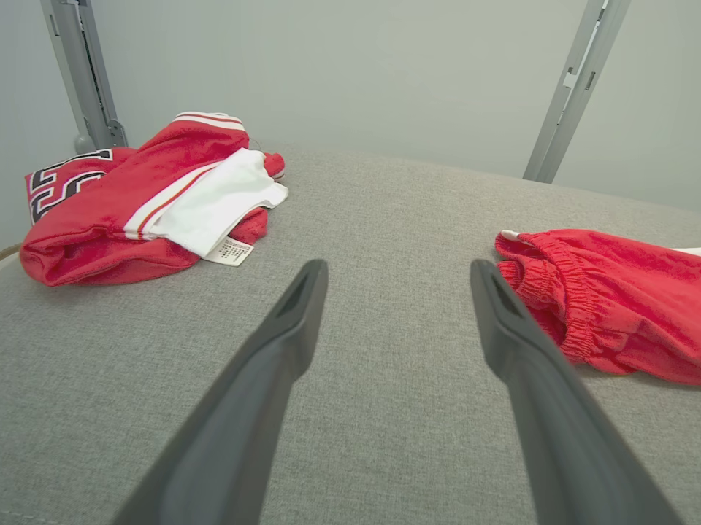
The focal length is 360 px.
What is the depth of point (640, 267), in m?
0.315
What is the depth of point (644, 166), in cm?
79.8
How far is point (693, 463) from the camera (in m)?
0.210
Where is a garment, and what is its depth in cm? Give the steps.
Position in the image: (104, 195)
Endpoints: (19, 252), (278, 155)
Apparent size = √((278 − 19)² + (252 − 155)²) = 277 px
Physical size ≈ 22.4 cm
Distance = focal length × physical size / apparent size = 360 × 22.4 / 277 = 29.1 cm
